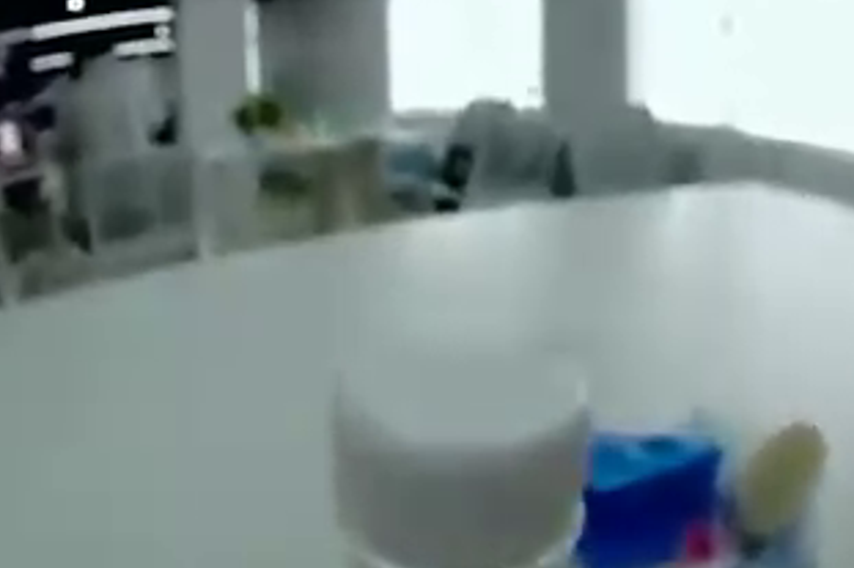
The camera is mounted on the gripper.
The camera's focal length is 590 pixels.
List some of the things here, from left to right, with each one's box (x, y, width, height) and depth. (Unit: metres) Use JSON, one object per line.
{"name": "office chair", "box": [82, 148, 116, 129], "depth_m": 1.896}
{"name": "green potted plant", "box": [233, 93, 55, 44], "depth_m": 3.234}
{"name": "office chair", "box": [448, 99, 126, 110], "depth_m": 2.431}
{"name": "office chair", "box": [568, 107, 127, 88], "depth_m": 1.652}
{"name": "beige oval object", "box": [733, 423, 94, 115], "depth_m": 0.284}

